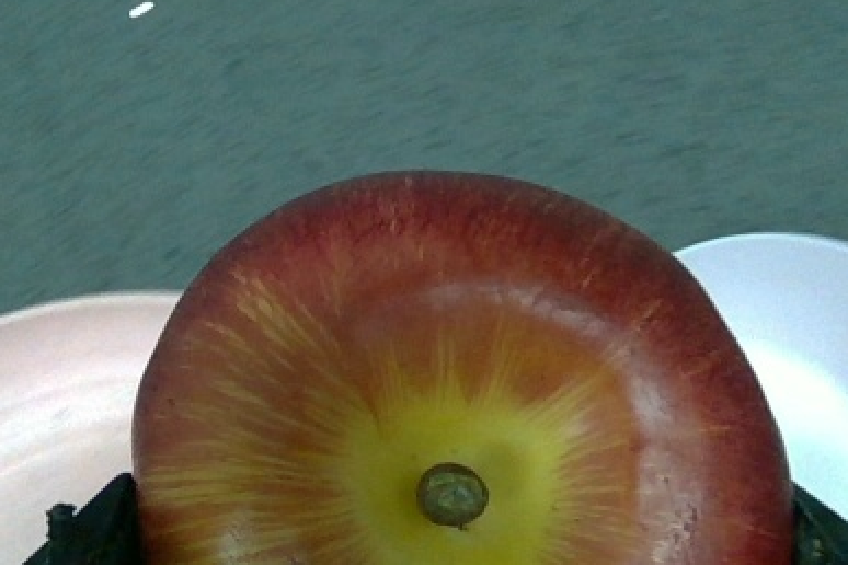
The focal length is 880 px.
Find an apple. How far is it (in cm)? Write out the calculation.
Location: (463, 480)
Endpoints: (141, 515), (792, 515)
Size in the image = 792 - 141 = 651 px
True size ~ 6.7 cm
Distance from the camera = focal length * true size / size in the image = 880 * 6.7 / 651 = 9.1 cm
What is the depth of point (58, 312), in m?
0.239
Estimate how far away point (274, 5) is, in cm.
32.5
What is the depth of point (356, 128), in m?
0.299
